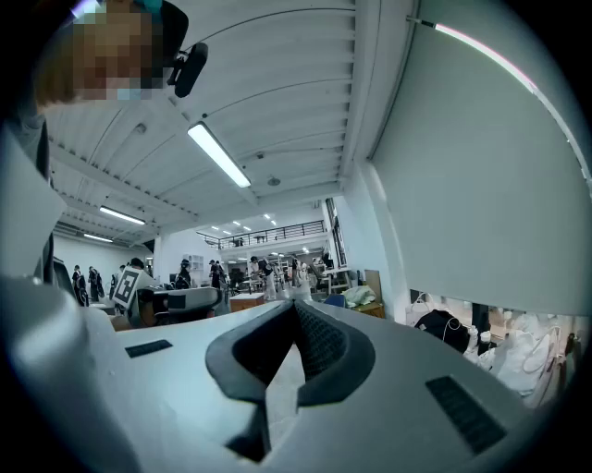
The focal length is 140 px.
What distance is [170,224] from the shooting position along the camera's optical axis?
3.251 meters

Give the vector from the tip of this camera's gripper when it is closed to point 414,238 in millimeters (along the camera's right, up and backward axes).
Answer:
(1166, -7, -1045)

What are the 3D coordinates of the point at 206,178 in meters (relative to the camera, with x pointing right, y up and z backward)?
(-1.579, 0.935, -2.076)

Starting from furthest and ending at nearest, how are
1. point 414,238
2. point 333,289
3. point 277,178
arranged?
1. point 333,289
2. point 277,178
3. point 414,238

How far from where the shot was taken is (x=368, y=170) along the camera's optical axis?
5.677 ft

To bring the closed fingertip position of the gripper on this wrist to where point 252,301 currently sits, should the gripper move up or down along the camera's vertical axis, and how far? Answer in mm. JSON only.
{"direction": "down", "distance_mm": 1214}

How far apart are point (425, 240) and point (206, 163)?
285.1cm

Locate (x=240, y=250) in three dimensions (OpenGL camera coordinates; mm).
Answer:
(-1993, -620, -4565)

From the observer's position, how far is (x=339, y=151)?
1974mm

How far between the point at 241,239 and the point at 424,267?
4.783 m

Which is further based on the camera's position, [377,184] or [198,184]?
[198,184]

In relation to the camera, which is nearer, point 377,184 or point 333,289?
point 377,184

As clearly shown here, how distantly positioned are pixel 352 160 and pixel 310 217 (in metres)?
2.835

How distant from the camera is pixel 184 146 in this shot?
4.421 ft

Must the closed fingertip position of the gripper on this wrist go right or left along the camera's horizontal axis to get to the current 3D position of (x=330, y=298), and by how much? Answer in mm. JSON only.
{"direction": "right", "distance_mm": 430}

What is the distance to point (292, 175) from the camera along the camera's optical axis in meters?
2.461

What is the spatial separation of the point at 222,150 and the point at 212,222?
7.754ft

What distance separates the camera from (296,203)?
9.784 feet

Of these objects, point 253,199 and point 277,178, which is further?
point 253,199

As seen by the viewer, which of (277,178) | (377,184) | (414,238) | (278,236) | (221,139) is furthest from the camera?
(278,236)

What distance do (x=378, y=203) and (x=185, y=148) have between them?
8.627 feet

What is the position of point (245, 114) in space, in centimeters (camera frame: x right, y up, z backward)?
(-56.5, 128.0, -118.2)

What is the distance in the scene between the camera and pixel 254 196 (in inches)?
113.76

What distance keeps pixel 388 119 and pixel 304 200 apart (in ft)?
6.755

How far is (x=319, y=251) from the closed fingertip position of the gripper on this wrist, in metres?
4.829

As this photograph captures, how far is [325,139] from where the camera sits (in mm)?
1722

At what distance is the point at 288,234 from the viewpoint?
15.593ft
